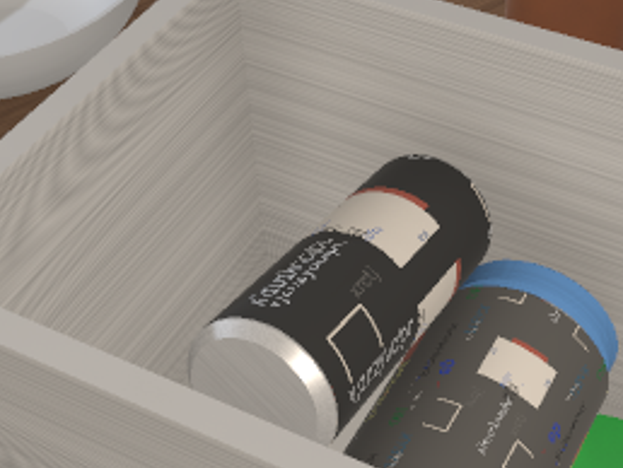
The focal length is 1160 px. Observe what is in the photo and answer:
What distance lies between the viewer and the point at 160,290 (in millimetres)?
472

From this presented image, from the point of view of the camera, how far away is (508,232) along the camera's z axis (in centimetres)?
46.0

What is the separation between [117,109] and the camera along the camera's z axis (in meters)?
0.407

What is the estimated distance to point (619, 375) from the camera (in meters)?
0.478

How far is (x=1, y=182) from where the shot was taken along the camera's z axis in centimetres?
36.4

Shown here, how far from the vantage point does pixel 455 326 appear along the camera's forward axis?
41.3 cm

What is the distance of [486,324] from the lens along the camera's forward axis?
1.340 ft

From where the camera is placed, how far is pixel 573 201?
43.3 cm

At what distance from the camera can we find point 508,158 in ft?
1.431
